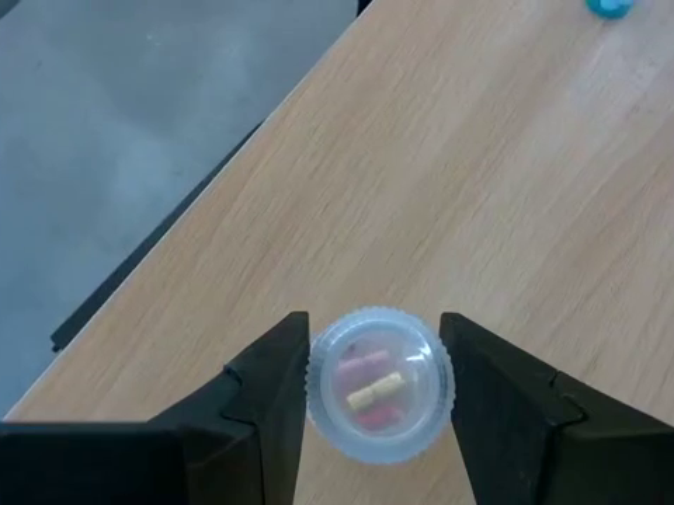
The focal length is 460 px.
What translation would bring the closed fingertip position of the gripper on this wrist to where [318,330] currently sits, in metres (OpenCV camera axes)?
(-0.017, 0.005, 0.036)

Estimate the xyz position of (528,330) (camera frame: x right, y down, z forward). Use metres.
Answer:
(0.063, 0.026, 0.148)

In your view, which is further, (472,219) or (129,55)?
(129,55)

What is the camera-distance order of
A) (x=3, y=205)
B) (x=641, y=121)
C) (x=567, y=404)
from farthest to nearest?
(x=3, y=205)
(x=641, y=121)
(x=567, y=404)

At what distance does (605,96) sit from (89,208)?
107.2cm

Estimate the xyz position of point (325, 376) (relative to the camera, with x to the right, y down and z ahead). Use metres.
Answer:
(-0.002, 0.024, 0.089)

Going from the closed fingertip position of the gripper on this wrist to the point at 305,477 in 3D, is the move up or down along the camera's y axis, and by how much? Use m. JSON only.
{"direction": "down", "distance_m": 0.047}

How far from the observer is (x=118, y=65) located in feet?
3.654

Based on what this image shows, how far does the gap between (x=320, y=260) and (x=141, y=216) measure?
0.967 metres

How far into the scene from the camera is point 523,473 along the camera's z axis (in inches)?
2.66

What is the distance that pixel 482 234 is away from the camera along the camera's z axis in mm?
156

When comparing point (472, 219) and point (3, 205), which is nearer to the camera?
point (472, 219)

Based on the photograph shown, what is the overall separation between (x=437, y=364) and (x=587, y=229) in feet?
0.331

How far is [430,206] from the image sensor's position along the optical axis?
0.518ft

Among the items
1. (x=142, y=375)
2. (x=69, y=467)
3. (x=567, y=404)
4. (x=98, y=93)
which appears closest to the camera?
(x=69, y=467)

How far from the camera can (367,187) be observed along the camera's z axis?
0.521 ft

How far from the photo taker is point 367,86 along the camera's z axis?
0.555ft

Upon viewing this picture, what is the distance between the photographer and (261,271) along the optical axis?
0.150m

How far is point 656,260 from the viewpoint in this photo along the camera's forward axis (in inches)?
6.13

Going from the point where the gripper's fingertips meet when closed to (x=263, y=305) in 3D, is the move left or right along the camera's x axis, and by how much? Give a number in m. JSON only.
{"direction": "left", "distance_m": 0.035}

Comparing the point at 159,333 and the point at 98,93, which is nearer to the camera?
the point at 159,333

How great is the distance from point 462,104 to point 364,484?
0.441ft

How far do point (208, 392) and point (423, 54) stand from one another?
0.502ft

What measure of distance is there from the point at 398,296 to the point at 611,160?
0.095 meters

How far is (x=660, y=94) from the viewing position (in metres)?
0.172

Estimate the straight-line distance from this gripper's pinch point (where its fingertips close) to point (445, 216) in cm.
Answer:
6.3

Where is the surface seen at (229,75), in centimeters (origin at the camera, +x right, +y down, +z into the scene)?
(-26.1, -43.2, 110.9)
